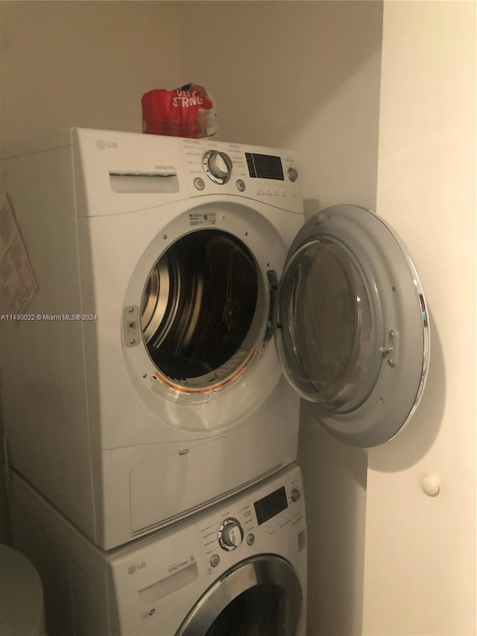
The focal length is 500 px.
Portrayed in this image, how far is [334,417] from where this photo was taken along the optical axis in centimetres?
98

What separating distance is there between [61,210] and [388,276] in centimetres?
56

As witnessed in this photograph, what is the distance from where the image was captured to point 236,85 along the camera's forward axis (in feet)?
4.80

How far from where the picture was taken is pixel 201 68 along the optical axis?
158 centimetres

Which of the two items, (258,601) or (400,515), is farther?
(258,601)

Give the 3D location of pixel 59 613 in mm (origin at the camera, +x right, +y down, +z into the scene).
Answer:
(-394, 651, 1108)

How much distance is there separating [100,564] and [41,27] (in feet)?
4.28

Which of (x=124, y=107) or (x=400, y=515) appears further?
(x=124, y=107)

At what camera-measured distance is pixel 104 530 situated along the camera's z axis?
35.7 inches

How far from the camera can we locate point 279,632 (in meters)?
1.20

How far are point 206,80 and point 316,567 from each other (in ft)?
4.86

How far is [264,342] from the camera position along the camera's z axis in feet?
3.65

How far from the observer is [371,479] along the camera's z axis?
91cm

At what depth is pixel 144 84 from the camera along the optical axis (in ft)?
5.10

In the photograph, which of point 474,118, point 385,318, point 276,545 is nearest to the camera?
point 474,118

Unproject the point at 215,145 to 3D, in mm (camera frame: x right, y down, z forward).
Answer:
(-45, -331, 962)

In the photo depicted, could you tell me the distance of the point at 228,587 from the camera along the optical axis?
1049mm

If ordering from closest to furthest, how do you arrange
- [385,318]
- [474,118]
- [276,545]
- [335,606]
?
[474,118] < [385,318] < [276,545] < [335,606]

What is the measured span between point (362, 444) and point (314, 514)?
560mm

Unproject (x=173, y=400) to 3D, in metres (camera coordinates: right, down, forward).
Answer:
(-0.13, 0.16, 0.99)

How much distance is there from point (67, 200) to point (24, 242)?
22 centimetres

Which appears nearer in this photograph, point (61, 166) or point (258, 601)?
point (61, 166)

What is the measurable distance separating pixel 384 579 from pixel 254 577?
318mm
